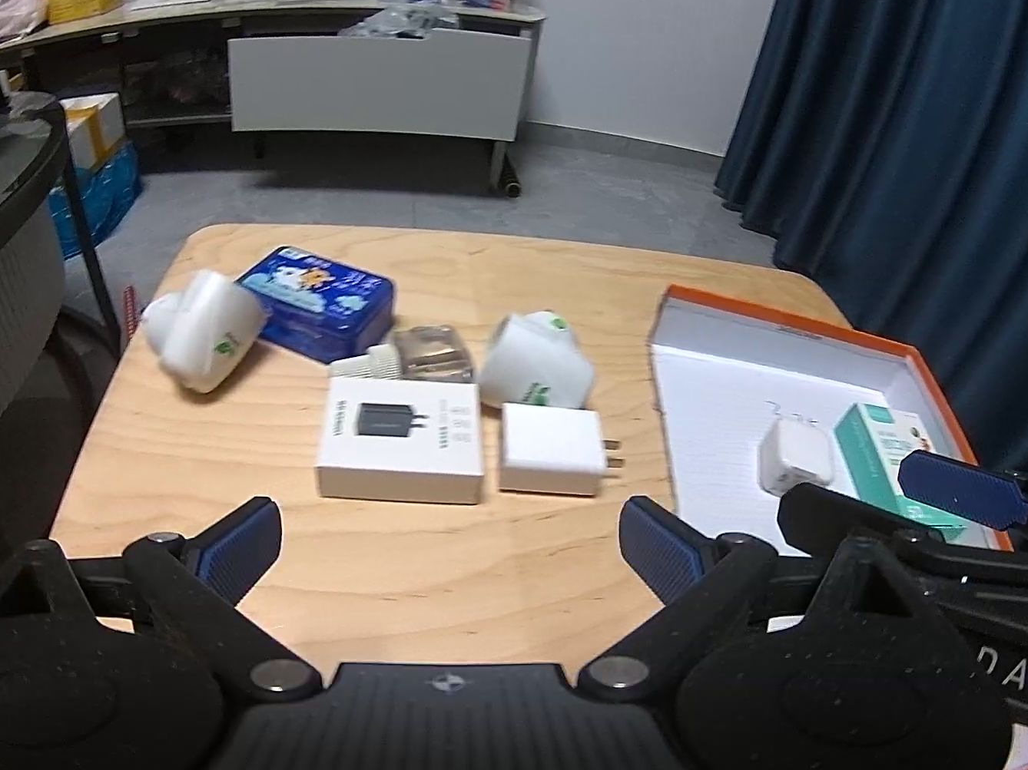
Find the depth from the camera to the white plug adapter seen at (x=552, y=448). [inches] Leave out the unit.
10.6

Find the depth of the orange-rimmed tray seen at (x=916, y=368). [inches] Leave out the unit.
13.1

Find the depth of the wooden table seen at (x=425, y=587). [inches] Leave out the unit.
9.3

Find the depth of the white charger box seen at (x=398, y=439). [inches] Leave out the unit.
10.3

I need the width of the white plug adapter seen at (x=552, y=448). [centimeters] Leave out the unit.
5.2

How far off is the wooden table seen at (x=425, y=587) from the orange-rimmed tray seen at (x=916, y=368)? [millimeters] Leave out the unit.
391

